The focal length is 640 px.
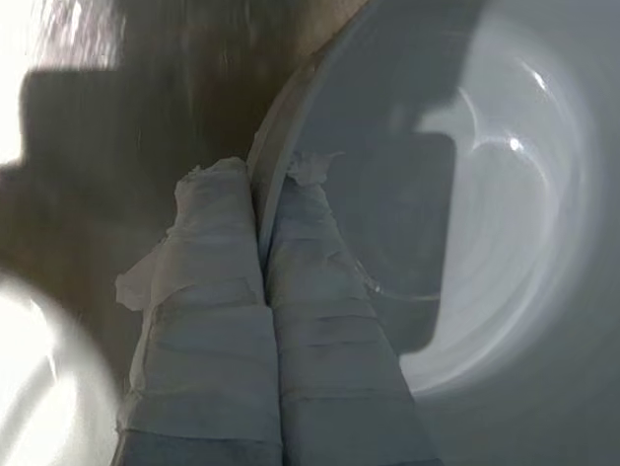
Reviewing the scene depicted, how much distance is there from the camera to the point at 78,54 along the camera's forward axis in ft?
0.673

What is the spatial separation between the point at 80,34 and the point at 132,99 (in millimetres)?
28

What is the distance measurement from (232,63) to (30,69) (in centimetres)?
7.1

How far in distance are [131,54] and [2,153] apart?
0.056 metres

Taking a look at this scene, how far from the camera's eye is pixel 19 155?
8.10 inches

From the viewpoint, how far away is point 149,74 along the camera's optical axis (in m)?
0.215

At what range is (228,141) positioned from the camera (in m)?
0.232

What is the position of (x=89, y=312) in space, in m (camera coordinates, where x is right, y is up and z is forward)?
(-0.082, -0.030, 0.227)

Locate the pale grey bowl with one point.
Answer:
(544, 211)

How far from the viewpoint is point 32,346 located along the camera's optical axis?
0.722ft

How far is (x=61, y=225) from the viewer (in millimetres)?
217

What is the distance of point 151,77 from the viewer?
21.6cm

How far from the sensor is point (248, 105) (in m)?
0.232

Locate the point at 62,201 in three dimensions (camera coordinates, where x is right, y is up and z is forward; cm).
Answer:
(-8.9, 1.1, 21.5)
